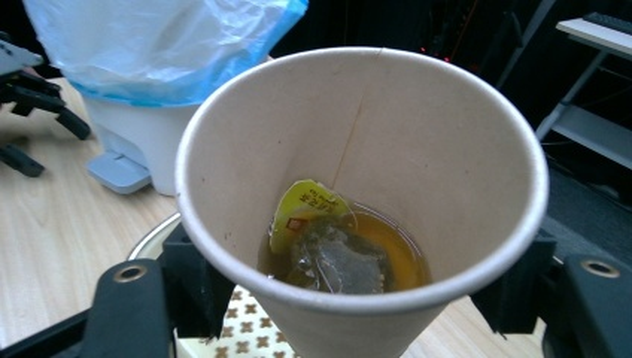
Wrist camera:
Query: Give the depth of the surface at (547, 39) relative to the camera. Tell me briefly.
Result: 1.609 m.
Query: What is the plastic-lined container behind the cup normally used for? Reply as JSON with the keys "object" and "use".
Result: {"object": "bin", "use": "holding rubbish"}
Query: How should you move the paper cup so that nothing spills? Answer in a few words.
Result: Keep it upright, grip gently
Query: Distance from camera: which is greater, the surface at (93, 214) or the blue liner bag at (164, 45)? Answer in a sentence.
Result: I think the surface at (93, 214).
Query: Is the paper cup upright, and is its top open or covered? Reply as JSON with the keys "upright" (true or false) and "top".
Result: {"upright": true, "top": "open"}
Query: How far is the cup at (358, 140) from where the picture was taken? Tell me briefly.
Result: Depth: 0.115 m.
